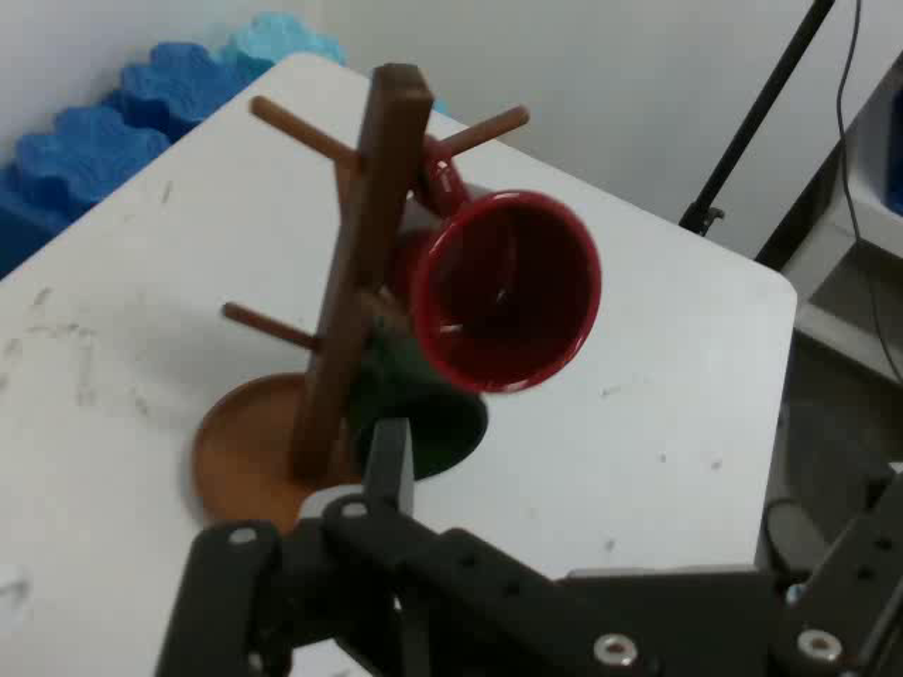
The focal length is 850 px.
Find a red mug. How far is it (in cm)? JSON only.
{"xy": [500, 288], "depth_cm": 46.7}
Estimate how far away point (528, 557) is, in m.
0.577
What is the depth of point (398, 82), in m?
0.357
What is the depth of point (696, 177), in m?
1.218
